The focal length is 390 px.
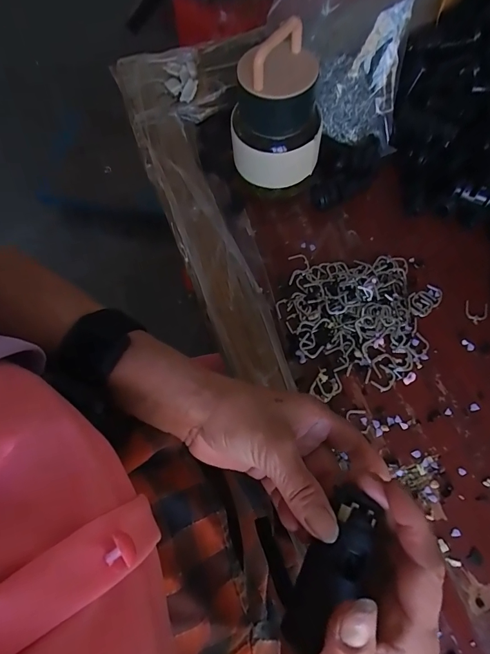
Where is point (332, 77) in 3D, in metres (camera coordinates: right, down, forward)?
(0.083, -0.236, 0.370)

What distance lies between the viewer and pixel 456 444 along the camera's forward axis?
310mm

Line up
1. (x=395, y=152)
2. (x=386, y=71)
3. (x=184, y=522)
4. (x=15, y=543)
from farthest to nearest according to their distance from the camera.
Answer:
(x=395, y=152)
(x=386, y=71)
(x=184, y=522)
(x=15, y=543)

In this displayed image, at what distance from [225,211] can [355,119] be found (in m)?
0.15

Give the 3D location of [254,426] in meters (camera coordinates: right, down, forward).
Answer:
(0.005, 0.052, 0.206)

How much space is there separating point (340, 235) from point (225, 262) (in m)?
0.12

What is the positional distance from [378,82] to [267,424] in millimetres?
306

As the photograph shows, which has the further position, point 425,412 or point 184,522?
point 425,412

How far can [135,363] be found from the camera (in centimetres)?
23.0

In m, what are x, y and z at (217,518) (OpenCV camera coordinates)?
(-0.020, 0.143, 0.291)

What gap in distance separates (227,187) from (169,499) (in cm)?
29.5

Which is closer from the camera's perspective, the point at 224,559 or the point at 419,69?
the point at 224,559

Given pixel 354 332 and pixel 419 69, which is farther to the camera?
pixel 419 69

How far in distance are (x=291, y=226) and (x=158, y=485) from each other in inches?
10.12

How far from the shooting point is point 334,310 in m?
0.34

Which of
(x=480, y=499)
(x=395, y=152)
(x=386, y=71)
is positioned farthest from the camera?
(x=395, y=152)

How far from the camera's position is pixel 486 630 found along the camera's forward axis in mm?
271

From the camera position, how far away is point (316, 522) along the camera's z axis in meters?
0.20

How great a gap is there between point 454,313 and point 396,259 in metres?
0.07

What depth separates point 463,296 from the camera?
0.35 meters

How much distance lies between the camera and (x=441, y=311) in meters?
0.34

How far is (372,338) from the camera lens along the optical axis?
13.17 inches

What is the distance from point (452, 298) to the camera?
1.144ft
